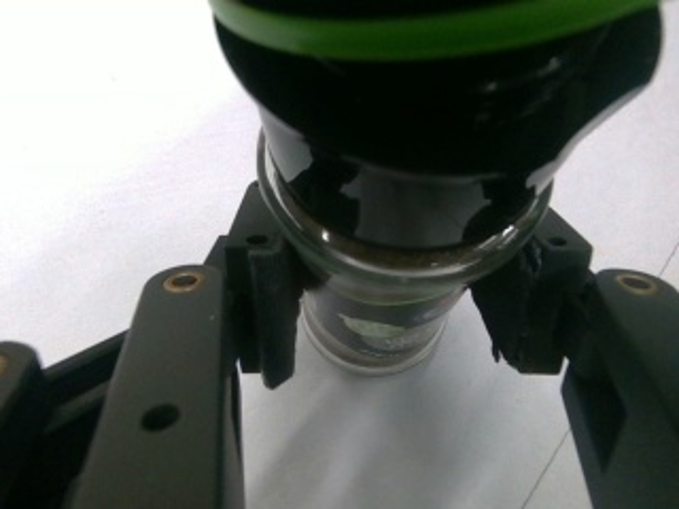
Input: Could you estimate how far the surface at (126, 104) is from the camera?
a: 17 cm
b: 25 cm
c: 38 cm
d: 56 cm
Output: a
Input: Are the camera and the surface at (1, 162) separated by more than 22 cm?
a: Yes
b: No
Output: b
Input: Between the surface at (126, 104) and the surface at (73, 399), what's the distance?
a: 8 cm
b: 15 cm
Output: b
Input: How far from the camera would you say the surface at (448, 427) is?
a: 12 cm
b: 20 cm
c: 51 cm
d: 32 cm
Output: a
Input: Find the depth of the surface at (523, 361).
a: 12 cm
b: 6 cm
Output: b
